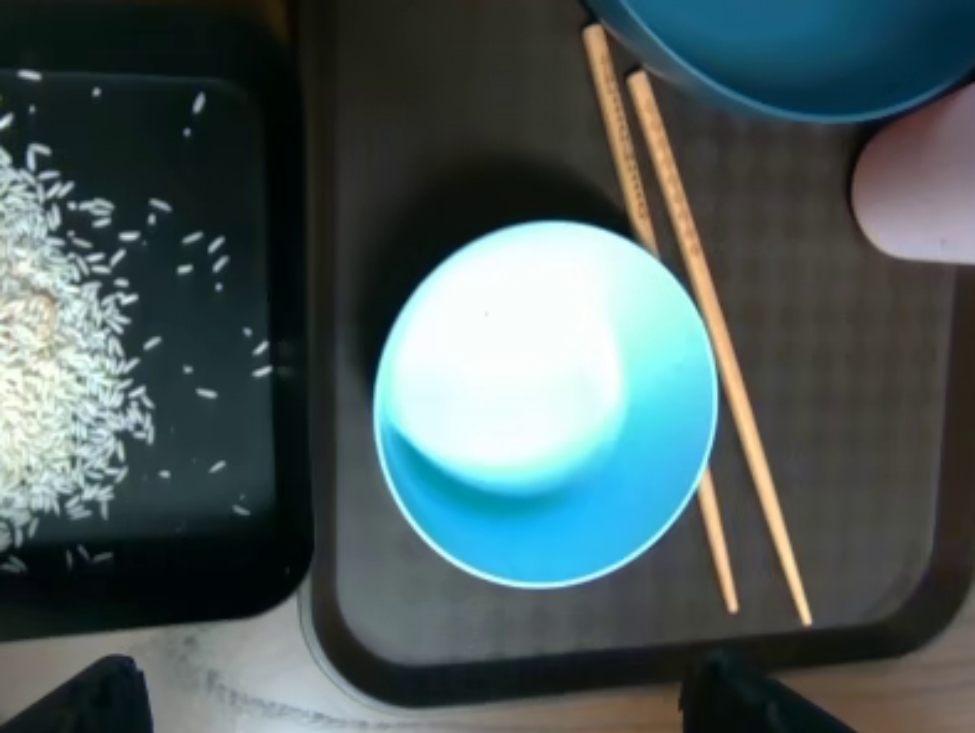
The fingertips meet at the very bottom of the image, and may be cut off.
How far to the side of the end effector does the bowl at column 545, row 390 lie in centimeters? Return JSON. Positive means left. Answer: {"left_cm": -5.2}
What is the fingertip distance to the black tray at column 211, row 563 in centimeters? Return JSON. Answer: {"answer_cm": 20.7}
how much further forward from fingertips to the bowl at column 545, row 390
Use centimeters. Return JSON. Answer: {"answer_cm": 21.0}
